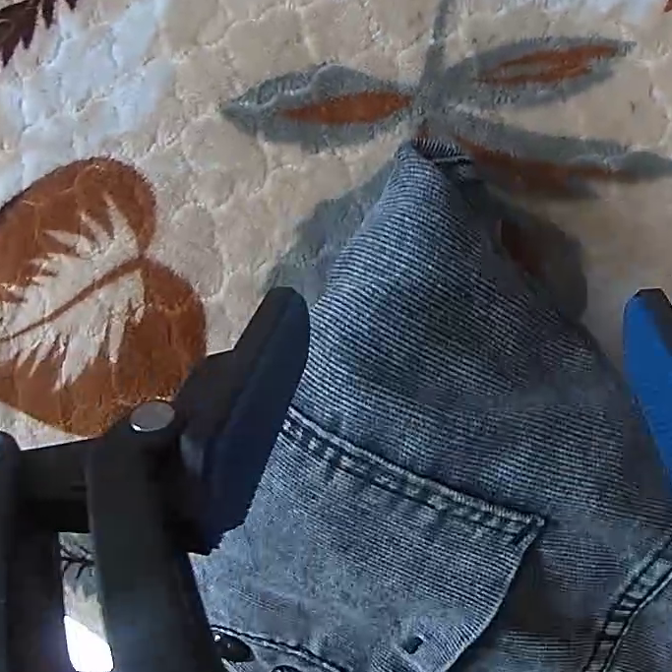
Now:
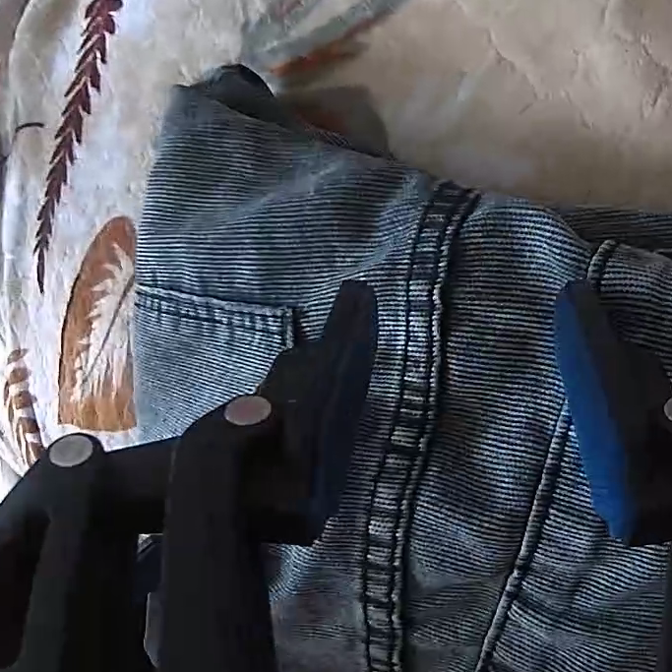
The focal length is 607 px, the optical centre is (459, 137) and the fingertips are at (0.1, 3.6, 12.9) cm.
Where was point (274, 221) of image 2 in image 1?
[557, 434]
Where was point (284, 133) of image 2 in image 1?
[552, 317]
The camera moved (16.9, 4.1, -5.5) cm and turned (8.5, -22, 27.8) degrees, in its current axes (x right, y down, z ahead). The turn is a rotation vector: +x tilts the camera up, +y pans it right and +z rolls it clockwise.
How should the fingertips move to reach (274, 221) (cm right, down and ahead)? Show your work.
Same point in image 1: (557, 434)
Lens distortion: significant, but it mostly cancels in the depth
Corrected for the turn = (557, 434) rotated by (-8.5, 22, -27.8) degrees = (1049, 458)
Parallax in x = 1049 − 274 = 775 px
Pixels from centre = 1049 − 459 = 590 px
Depth = (focal length × move right − pixels from centre × move ahead) / parallax = (607 × 16.9 − 590 × (-5.5)) / 775 = (10258.3 − (-3245)) / 775 = 13503.3 / 775 = 17.4 cm
Right of the camera ≈ -5.5 cm
Down from the camera ≈ 2.5 cm
Offset = (right, down, depth) − fingertips = (-5.5, 2.5, 17.4) − (0.1, 3.6, 12.9) = (-5.6, -1.1, 4.5) cm
Between the fingers? no
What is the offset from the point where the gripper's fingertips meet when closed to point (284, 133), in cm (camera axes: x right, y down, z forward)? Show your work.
Same point in image 1: (552, 317)
Lens distortion: small
Corrected for the turn = (552, 317) rotated by (-8.5, 22, -27.8) degrees = (948, 315)
Parallax in x = 948 − 284 = 664 px
Pixels from centre = 948 − 459 = 489 px
Depth = (focal length × move right − pixels from centre × move ahead) / parallax = (607 × 16.9 − 489 × (-5.5)) / 664 = (10258.3 − (-2689.5)) / 664 = 12947.8 / 664 = 19.5 cm
Right of the camera ≈ -5.8 cm
Down from the camera ≈ -0.1 cm
Offset = (right, down, depth) − fingertips = (-5.8, -0.1, 19.5) − (0.1, 3.6, 12.9) = (-5.9, -3.7, 6.6) cm
Between the fingers? no
